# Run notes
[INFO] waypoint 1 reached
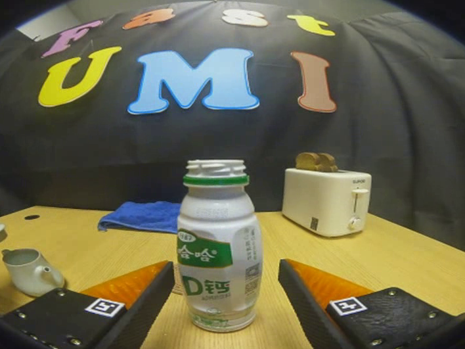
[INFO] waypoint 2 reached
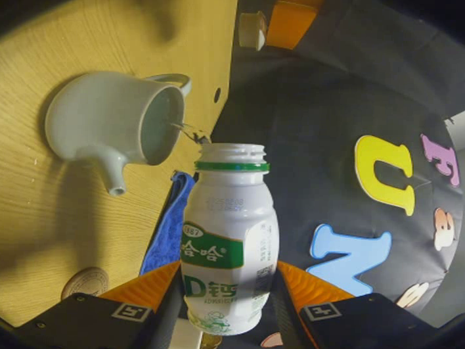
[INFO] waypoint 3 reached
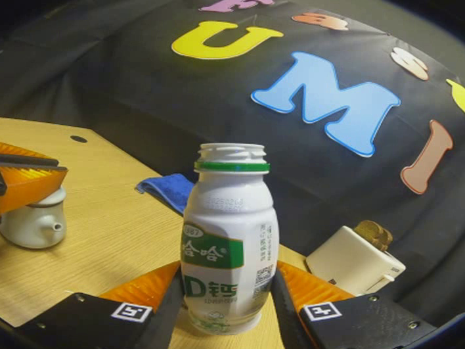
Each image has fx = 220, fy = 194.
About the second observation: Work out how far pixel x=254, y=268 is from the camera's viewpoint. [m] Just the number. 0.101
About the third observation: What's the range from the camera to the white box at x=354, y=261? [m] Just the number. 0.352
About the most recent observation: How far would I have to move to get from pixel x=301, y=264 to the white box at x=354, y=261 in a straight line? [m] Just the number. 0.153
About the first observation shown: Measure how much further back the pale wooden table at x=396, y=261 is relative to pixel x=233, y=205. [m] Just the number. 0.112
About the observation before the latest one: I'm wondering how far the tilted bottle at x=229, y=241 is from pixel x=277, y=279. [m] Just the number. 0.051
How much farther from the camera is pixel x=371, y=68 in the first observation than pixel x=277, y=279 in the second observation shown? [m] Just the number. 0.489
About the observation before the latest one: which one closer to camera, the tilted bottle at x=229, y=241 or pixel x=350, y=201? tilted bottle at x=229, y=241
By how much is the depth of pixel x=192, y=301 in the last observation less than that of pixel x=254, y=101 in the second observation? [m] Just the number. 0.529
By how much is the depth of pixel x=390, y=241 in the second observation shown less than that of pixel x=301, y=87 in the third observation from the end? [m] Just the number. 0.123
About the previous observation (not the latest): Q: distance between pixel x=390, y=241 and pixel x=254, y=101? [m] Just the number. 0.642
